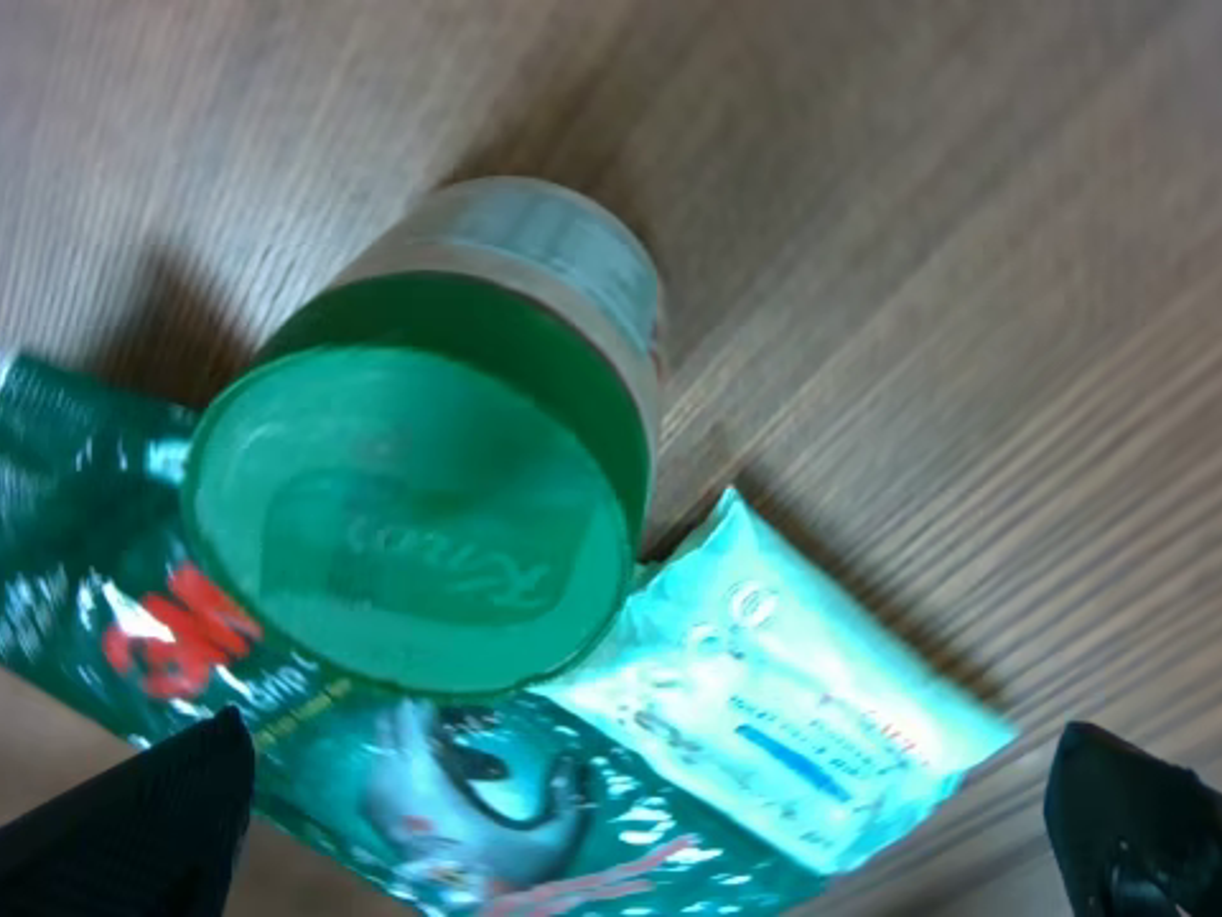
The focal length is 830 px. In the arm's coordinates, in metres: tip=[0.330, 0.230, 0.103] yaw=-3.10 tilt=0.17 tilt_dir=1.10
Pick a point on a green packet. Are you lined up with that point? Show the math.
Green packet: pixel (484, 806)
Spot straight below the gripper: (694, 337)
Gap right in the picture ~ -0.063 m
Gap up in the picture ~ -0.164 m
Picture right, in the arm's axes = (cos(yaw), sin(yaw)) = (cos(-3.10), sin(-3.10)) = (-0.999, -0.042)
Picture up, in the arm's axes = (-sin(yaw), cos(yaw)) = (0.042, -0.999)
Move = gap right * picture right + gap up * picture up = -0.063 * (-0.999, -0.042) + (-0.164) * (0.042, -0.999) = (0.056, 0.166) m
Target = tip + move = (0.330, 0.230) + (0.056, 0.166) = (0.386, 0.396) m
Length of the move = sqrt(0.056**2 + 0.166**2) = 0.175 m
Lined up (within 0.02 m)? 0.175 >= 0.02, so no
